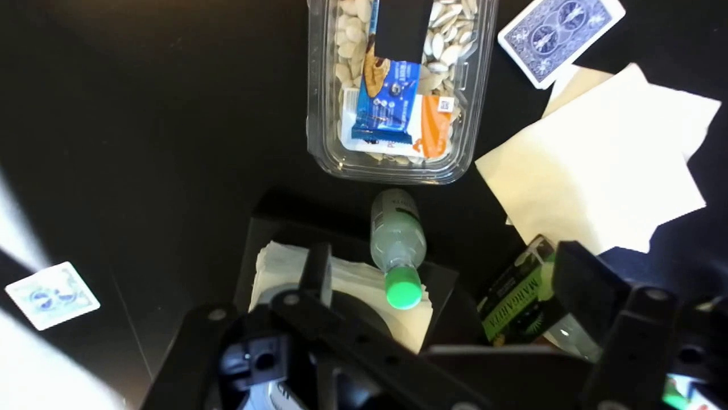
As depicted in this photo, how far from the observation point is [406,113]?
327 mm

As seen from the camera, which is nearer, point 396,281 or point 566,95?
point 396,281

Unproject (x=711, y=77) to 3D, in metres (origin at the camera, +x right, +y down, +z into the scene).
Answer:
(0.319, -0.121, 0.388)

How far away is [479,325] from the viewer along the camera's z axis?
495 mm

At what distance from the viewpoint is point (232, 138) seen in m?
0.420

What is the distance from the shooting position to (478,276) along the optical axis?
18.54 inches

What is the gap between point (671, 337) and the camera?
9.1 centimetres

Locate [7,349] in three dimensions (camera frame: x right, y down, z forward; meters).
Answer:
(-0.453, 0.179, 0.527)

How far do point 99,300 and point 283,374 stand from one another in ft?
1.597

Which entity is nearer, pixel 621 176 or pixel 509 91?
pixel 509 91

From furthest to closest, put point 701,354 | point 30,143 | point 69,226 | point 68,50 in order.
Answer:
point 69,226
point 30,143
point 68,50
point 701,354

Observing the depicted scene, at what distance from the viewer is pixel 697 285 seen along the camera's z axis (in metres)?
0.468

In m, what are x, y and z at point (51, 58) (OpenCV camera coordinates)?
(-0.299, -0.141, 0.395)

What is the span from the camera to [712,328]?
0.109 m

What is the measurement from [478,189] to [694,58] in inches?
8.83

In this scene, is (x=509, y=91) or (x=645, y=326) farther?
(x=509, y=91)

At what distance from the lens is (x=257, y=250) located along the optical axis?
1.363ft

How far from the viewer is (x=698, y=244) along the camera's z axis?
0.450 meters

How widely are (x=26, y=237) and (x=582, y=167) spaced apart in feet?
1.977

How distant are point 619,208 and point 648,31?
17.0cm

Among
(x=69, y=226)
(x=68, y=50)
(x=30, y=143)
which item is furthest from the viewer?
(x=69, y=226)

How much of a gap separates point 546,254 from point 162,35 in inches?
16.62

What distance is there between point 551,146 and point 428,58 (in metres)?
0.159
